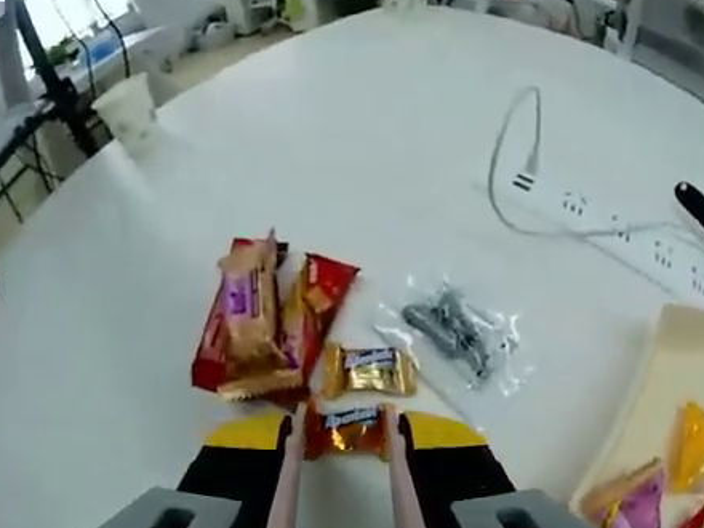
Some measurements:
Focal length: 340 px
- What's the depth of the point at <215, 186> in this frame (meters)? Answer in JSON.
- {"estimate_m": 0.264}
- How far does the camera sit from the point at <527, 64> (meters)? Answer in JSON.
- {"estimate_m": 0.366}
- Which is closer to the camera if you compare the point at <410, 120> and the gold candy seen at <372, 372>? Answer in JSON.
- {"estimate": "gold candy seen at <372, 372>"}
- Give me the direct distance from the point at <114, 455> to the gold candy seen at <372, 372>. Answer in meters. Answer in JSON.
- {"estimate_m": 0.159}
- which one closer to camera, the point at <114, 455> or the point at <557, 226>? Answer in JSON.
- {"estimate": "point at <114, 455>"}
